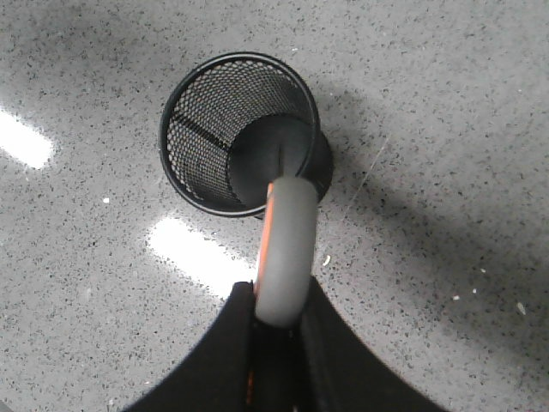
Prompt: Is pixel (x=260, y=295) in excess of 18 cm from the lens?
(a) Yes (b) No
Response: (b)

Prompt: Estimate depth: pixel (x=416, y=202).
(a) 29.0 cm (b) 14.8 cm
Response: (a)

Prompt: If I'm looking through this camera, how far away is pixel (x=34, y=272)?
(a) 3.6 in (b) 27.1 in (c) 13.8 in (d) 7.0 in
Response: (c)

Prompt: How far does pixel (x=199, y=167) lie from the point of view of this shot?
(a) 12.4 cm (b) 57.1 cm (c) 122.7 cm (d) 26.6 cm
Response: (d)

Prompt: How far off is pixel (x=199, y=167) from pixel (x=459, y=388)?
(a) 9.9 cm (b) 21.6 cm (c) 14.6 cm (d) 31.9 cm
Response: (b)

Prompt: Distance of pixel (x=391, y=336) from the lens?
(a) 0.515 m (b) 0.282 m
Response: (b)

